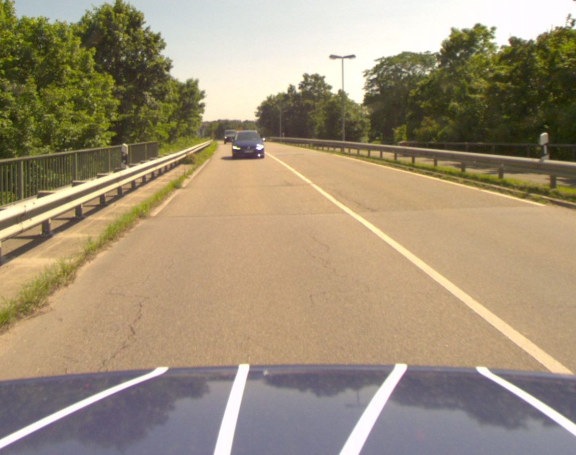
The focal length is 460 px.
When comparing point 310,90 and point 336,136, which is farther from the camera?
point 310,90

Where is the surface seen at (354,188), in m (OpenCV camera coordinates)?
(1.89, -1.19, 13.95)

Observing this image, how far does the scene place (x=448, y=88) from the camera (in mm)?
32778

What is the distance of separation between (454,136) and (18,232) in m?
24.3

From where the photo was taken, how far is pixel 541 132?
19.6 m

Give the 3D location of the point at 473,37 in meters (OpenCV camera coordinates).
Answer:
(11.87, -12.19, 29.40)

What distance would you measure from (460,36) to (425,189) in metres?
22.5

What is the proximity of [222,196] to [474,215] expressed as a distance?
18.6 feet

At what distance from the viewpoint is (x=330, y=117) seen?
5302 cm

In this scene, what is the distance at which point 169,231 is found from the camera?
7694 mm

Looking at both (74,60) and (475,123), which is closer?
(74,60)

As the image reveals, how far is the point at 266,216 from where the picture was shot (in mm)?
9237

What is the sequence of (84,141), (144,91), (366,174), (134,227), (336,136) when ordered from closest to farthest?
(134,227) → (84,141) → (366,174) → (144,91) → (336,136)

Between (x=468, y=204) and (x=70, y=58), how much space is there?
12663 mm

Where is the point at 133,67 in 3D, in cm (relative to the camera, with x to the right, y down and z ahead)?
(-803, -812, 2221)

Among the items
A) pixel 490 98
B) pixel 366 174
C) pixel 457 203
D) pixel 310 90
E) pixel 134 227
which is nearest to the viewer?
pixel 134 227

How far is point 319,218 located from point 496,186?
21.3 ft

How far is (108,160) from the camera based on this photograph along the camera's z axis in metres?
12.2

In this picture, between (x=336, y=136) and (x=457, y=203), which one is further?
(x=336, y=136)

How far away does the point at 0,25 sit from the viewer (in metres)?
13.5

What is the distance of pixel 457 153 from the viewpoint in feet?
83.2

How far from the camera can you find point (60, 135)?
11.5 metres

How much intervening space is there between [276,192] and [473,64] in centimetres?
1958
